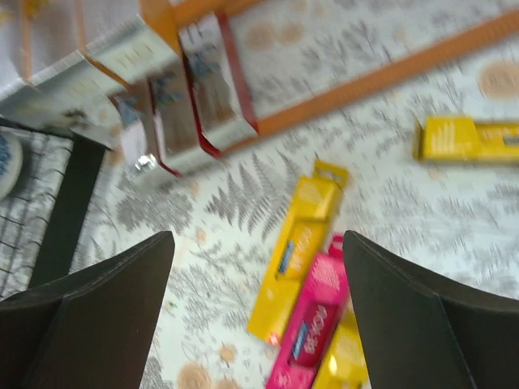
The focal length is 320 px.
Say whether the yellow carton at pixel (318, 194) appears up or down from the silver-and-gold toothpaste carton at pixel (128, 36) in the image.
down
Along the horizontal axis of the image, is the silver-and-gold toothpaste carton at pixel (128, 36) left or right of the yellow carton at pixel (318, 194)?
left
The yellow carton at pixel (318, 194) is fixed. To meet it, should the silver-and-gold toothpaste carton at pixel (128, 36) go farther from the camera or closer to the camera? Reply with one of those two words.
farther
